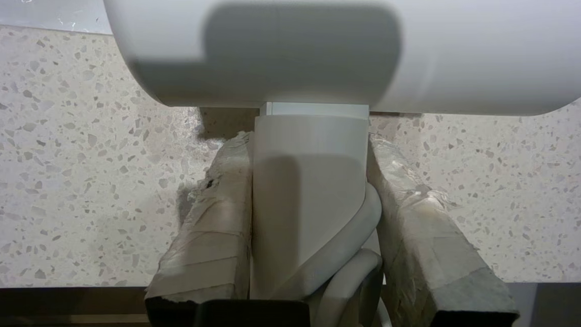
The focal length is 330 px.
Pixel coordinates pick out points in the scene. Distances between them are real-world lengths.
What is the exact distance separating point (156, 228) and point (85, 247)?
3.9 centimetres

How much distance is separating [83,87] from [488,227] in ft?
0.815

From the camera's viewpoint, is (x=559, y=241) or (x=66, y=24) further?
(x=559, y=241)

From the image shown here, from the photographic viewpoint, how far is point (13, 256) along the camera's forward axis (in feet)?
0.564

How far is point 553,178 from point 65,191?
28.9cm

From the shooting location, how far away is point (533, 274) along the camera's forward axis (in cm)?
21.9

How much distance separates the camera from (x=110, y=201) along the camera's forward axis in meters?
0.175

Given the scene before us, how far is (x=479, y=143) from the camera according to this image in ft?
0.662

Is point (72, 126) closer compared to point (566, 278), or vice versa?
point (72, 126)

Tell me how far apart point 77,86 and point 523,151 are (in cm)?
25.9

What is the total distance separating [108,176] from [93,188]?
10 millimetres

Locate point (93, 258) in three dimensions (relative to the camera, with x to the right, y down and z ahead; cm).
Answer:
(-10.8, 5.2, 17.8)

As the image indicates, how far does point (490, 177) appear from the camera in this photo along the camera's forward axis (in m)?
0.206

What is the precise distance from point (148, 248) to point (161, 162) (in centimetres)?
4.9

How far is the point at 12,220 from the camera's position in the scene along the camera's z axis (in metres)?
0.170

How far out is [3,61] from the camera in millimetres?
161

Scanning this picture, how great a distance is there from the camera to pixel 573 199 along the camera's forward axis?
216mm

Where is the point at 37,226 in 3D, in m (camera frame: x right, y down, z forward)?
(-0.135, 0.034, 0.172)

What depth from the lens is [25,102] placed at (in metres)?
0.164

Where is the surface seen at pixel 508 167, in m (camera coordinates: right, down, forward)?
(0.135, 0.003, 0.206)
